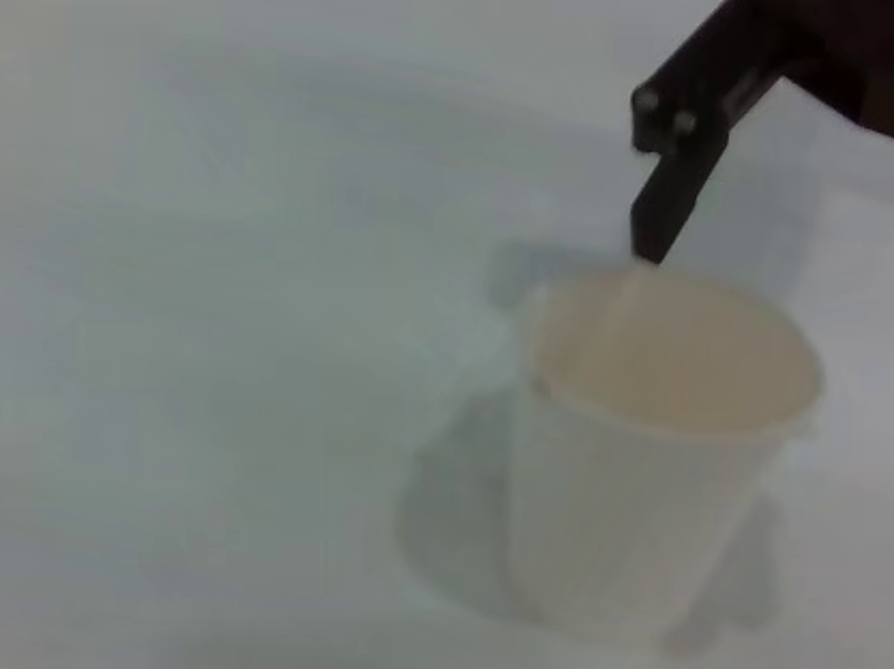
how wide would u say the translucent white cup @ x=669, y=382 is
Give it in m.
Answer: 0.061 metres
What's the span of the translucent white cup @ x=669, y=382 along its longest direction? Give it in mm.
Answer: 99 millimetres
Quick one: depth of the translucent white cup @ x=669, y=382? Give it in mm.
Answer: 344 millimetres
